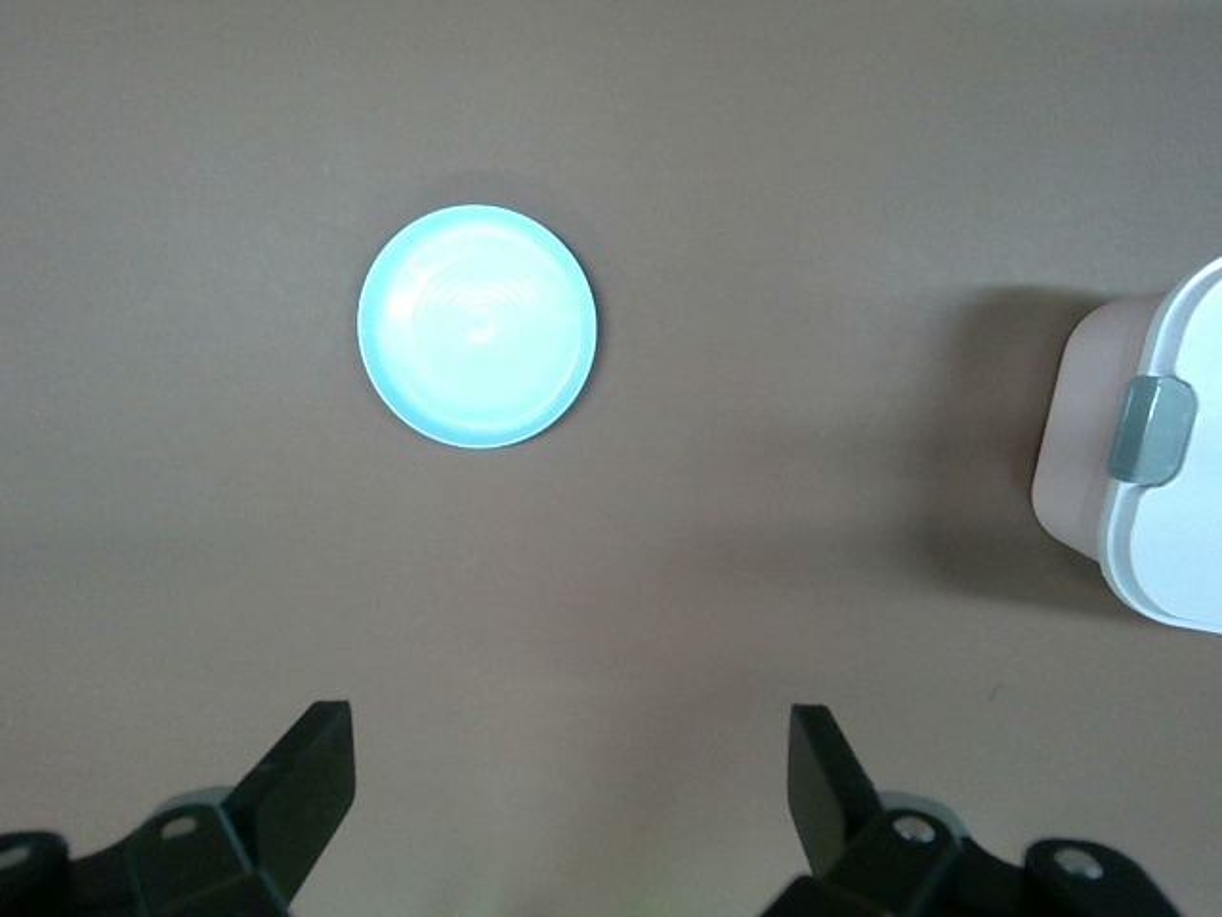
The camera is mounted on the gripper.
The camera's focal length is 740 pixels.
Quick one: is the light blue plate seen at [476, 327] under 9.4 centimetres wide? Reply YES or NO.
NO
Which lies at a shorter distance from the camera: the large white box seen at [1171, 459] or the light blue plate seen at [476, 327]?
the large white box
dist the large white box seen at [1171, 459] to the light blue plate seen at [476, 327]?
approximately 47.8 centimetres
